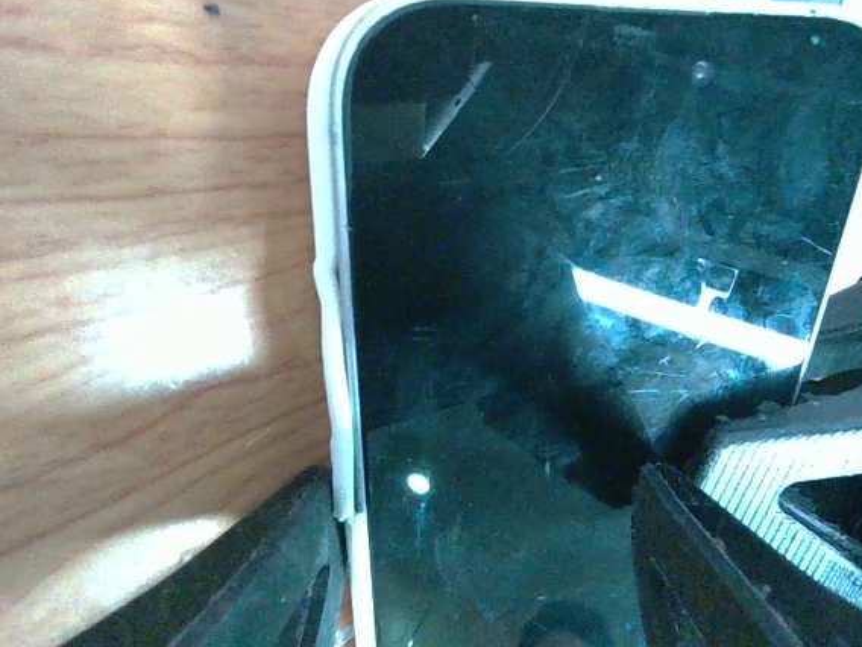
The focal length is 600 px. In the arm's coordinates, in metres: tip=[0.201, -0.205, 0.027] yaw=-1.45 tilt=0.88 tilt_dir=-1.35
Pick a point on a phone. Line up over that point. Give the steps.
Phone: at (585, 195)
Where the gripper would land: (471, 491)
Gap right in the picture ≈ 0.016 m
Gap up in the picture ≈ 0.047 m
Picture right, in the arm's axes = (cos(yaw), sin(yaw)) = (cos(-1.45), sin(-1.45)) = (0.121, -0.993)
Picture up, in the arm's axes = (-sin(yaw), cos(yaw)) = (0.993, 0.121)
Move = gap right × picture right + gap up × picture up = 0.016 × (0.121, -0.993) + 0.047 × (0.993, 0.121) = (0.049, -0.010) m
Goal = tip + move = (0.201, -0.205) + (0.049, -0.010) = (0.250, -0.215) m
Length of the move = √(0.049² + (-0.010)²) = 0.050 m
Lined up to begin with (within 0.02 m)? 0.050 ≥ 0.02, so no
